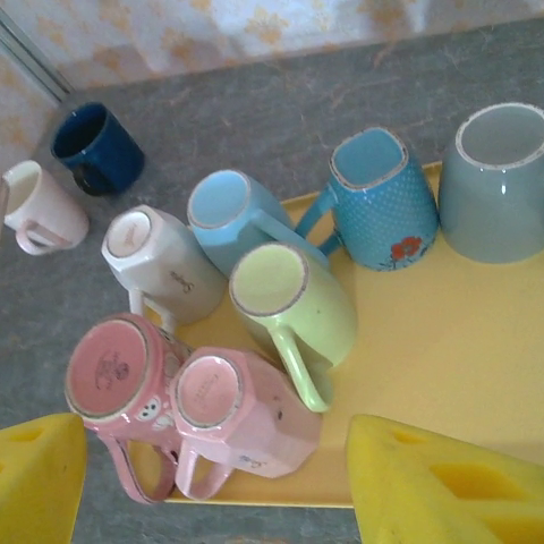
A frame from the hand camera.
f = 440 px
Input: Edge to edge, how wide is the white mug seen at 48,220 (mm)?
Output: It measures about 73 millimetres.
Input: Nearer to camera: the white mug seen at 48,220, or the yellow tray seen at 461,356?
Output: The yellow tray sits closer.
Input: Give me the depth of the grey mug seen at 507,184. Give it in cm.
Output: Somewhere near 26.9 centimetres.
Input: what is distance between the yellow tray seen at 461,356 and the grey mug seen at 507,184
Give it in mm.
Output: Straight line: 126 millimetres.
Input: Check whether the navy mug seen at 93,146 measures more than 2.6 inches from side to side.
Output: Yes
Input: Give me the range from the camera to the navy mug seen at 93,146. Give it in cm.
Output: Approximately 51.6 centimetres.
